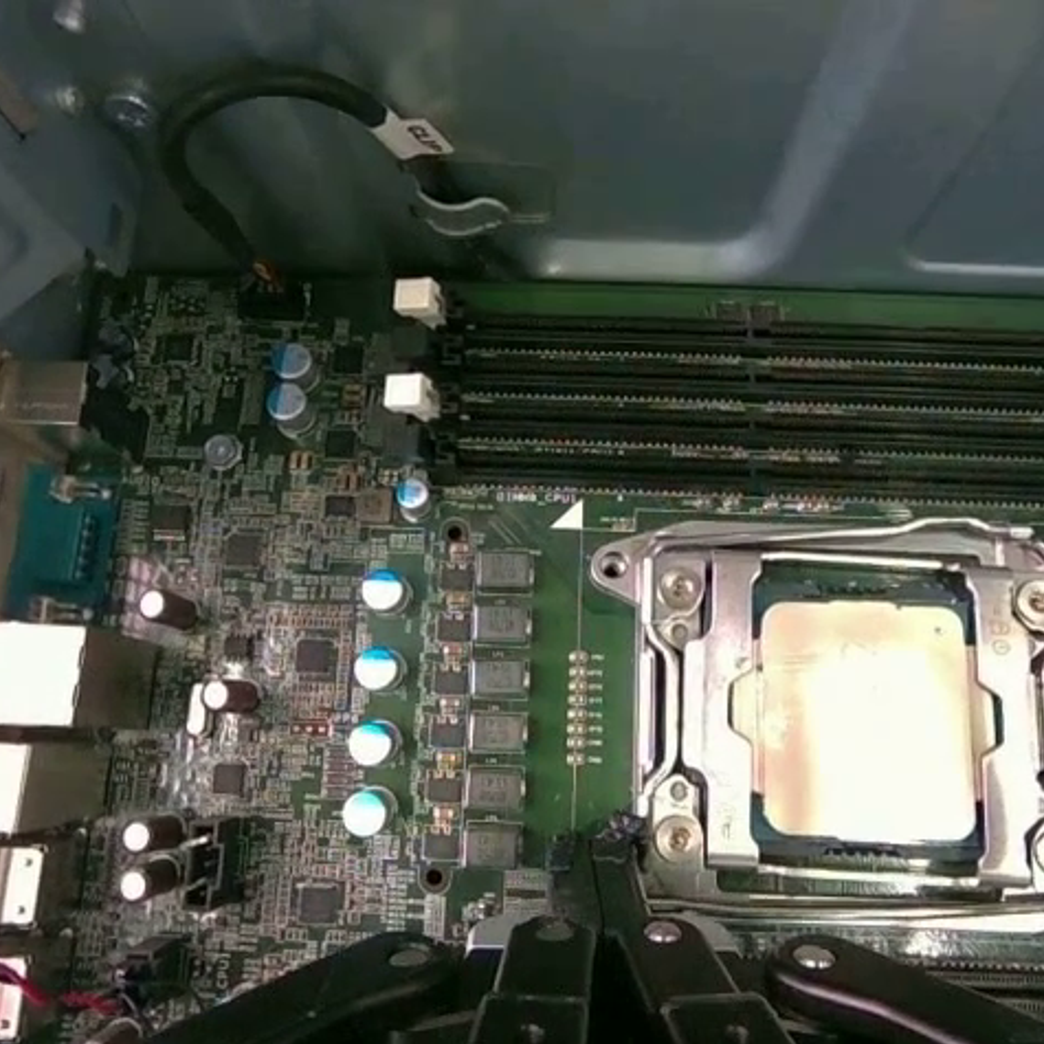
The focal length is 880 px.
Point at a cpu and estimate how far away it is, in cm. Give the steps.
Pixel: (869, 713)
Edges: (853, 598), (853, 842)
Size in pixels = 842 - 598 = 244 px
Actual size: about 4.5 cm
Distance = focal length * actual size / size in pixels = 880 * 4.5 / 244 = 16.2 cm
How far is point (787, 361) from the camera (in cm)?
18.4
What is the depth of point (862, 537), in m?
0.175
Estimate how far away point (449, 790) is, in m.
0.166
